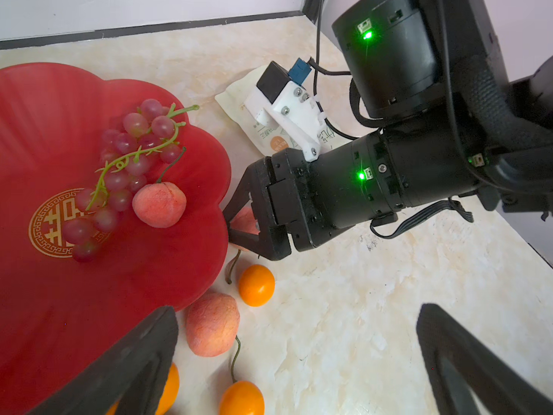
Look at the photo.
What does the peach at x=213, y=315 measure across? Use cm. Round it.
4 centimetres
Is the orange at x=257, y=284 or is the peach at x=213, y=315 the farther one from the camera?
the orange
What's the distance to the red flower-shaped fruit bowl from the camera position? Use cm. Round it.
18 centimetres
